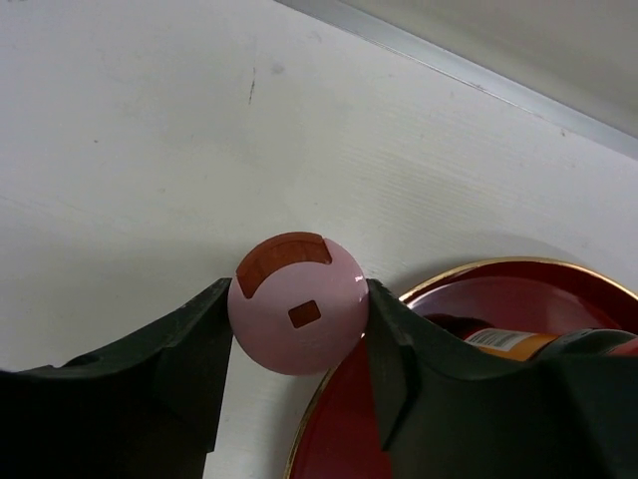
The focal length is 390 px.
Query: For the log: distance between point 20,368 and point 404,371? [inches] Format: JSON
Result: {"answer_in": 8.4}
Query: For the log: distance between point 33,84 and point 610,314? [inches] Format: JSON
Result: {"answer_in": 15.5}
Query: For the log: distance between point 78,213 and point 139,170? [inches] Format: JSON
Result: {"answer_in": 1.6}
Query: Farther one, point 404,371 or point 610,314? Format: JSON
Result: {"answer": "point 610,314"}
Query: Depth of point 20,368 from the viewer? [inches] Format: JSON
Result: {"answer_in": 8.0}
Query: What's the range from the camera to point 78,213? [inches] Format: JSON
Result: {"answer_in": 8.6}
